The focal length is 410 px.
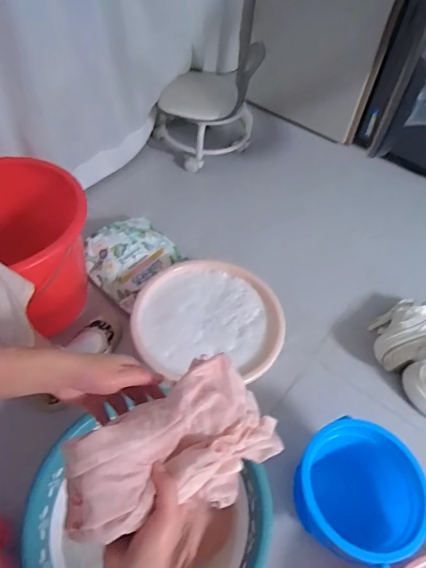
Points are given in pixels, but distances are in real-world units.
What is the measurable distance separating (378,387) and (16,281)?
31.51 inches

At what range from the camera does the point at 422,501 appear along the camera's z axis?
26.95 inches

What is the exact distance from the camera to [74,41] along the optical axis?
855 millimetres

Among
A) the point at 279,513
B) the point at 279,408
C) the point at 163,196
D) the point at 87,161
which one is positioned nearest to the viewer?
the point at 279,513

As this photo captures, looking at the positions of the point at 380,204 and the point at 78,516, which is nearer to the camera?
the point at 78,516

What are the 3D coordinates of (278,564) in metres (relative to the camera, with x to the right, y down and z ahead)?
(0.115, 0.490, 0.738)

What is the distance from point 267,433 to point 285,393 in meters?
0.451

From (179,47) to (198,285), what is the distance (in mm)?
713

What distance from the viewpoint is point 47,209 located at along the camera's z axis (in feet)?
3.012

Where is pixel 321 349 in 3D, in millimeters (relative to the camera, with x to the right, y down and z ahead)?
(269, 160, 1017)

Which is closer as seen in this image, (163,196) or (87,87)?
(87,87)

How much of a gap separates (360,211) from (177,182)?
0.668 m

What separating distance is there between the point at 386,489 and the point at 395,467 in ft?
0.135

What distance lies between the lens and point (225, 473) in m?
0.467

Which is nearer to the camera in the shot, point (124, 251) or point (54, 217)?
point (54, 217)

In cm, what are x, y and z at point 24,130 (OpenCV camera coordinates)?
(-48.7, -40.0, 106.0)

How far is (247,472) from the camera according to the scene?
0.720 m

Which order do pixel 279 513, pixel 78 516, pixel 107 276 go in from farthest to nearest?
pixel 107 276 > pixel 279 513 > pixel 78 516

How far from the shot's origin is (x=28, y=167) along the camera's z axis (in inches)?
34.73

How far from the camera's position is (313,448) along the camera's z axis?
747mm

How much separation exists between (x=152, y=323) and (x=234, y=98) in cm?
75.3

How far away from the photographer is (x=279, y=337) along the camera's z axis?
35.74 inches

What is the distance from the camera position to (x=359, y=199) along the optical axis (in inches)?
58.62
